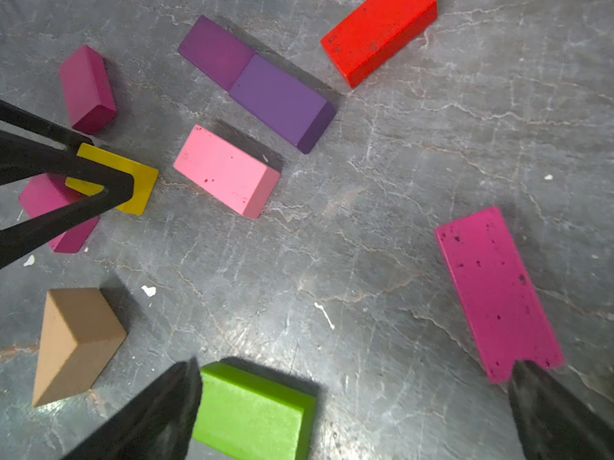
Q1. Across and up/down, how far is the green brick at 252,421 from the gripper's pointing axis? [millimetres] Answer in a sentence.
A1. In the gripper frame, pointing the fingers straight at the green brick at 252,421 calls for a shift of 48 millimeters left and 68 millimeters down.

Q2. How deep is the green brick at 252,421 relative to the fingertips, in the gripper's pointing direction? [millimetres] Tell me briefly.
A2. The green brick at 252,421: 28 millimeters.

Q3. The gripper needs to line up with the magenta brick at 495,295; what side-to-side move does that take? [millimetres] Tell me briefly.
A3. Maybe 56 millimeters right.

